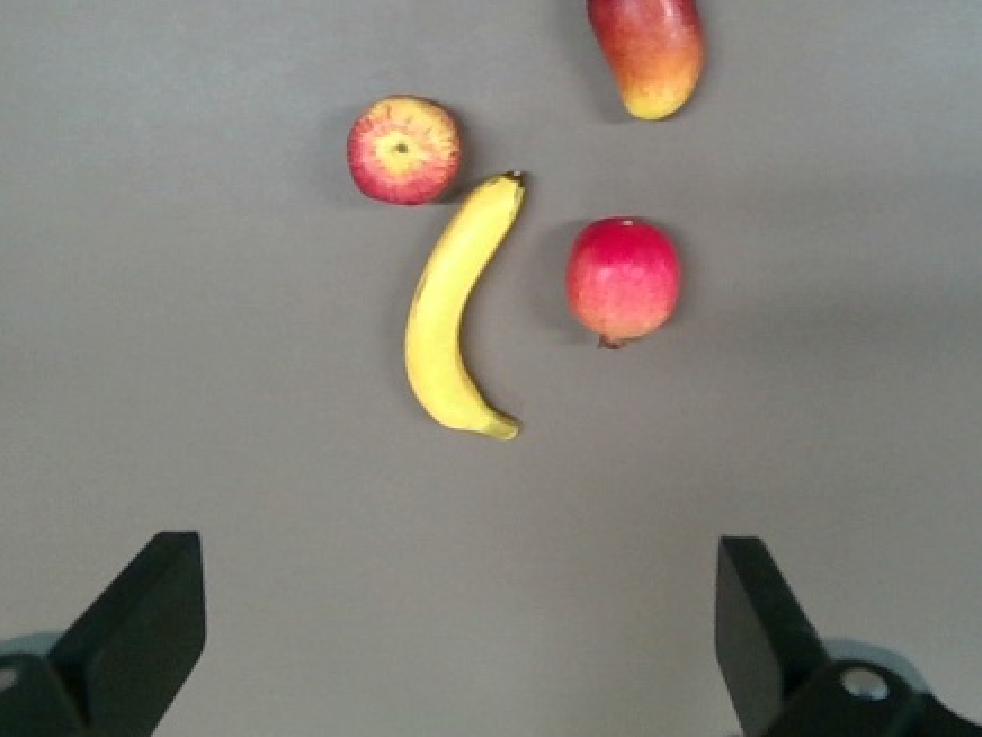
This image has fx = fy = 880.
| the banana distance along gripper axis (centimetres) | 43.9 |
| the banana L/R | left |
